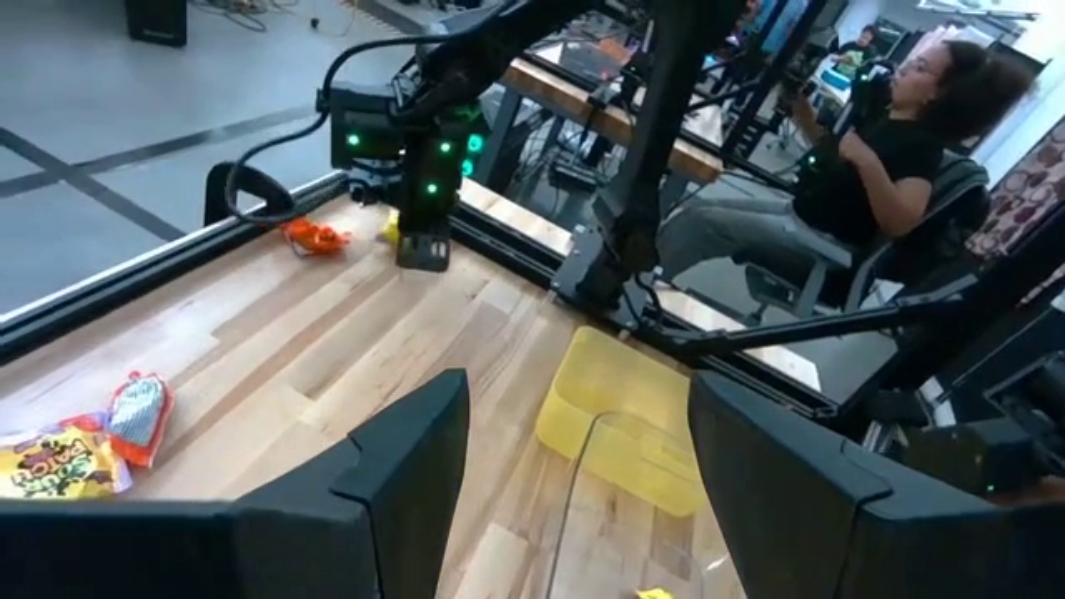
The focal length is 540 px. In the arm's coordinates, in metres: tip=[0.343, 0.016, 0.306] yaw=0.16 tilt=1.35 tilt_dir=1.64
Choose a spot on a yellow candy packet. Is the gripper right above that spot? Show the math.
Yellow candy packet: pixel (60, 463)
Going straight down, the gripper lands: below the image
Error right in the image ≈ -0.220 m
Error up in the image ≈ 0.143 m
Image right, in the arm's axes = (cos(yaw), sin(yaw)) = (cos(0.16), sin(0.16)) = (0.987, 0.159)
Image up, in the arm's axes = (-sin(yaw), cos(yaw)) = (-0.159, 0.987)
Move = error right × image right + error up × image up = -0.220 × (0.987, 0.159) + 0.143 × (-0.159, 0.987) = (-0.240, 0.106) m
Goal = tip + move = (0.343, 0.016) + (-0.240, 0.106) = (0.103, 0.122) m
Distance to move = √((-0.240)² + 0.106²) = 0.262 m
Lined up (within 0.02 m)? 0.262 ≥ 0.02, so no
